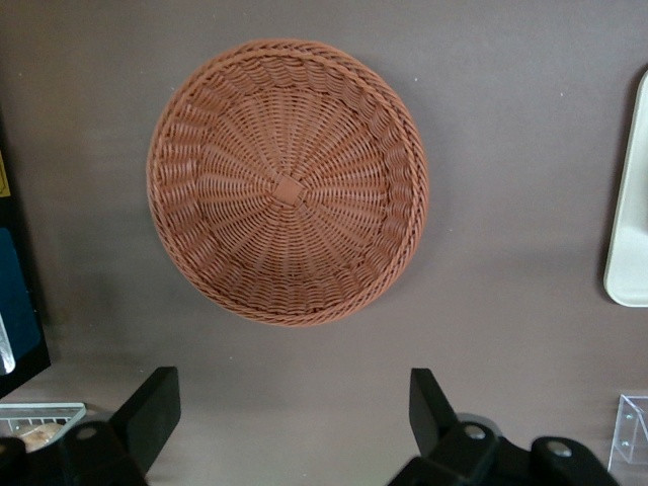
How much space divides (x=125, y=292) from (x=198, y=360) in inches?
5.27

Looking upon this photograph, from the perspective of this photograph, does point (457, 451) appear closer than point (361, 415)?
Yes

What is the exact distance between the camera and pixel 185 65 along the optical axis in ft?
1.40

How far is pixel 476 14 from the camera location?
15.32 inches

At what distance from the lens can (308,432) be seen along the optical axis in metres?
0.55

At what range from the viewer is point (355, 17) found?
1.311 ft

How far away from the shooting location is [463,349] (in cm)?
49.2

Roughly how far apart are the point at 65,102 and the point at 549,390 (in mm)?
683

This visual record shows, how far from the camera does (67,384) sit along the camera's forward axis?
566 millimetres

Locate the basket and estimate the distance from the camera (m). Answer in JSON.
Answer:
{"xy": [289, 181], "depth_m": 0.440}

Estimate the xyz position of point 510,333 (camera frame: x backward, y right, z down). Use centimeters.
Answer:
(-48.0, 22.6, 10.5)

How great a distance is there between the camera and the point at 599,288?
45.4 centimetres

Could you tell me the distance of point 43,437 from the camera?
21.82 inches

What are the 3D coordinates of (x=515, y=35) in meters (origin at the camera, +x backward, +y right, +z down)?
(-0.391, 0.189, -0.213)

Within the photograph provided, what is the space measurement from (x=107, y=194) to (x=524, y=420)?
1.983ft

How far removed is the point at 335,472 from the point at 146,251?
1.336 ft

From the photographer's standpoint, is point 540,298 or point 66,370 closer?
point 540,298

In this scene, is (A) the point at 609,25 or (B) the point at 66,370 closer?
(A) the point at 609,25
